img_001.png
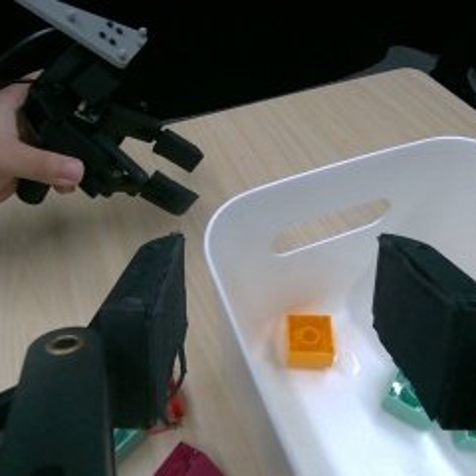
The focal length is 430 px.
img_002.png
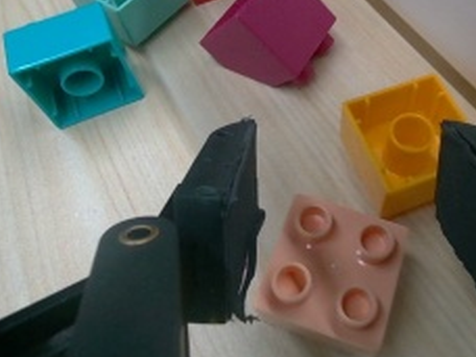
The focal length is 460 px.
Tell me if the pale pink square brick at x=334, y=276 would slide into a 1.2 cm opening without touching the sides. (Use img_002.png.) Nope.
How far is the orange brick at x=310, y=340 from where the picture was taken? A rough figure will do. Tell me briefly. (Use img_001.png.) The orange brick at x=310, y=340 sits about 30 cm away.
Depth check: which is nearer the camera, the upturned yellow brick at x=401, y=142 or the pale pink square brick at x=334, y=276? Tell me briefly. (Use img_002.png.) The pale pink square brick is closest.
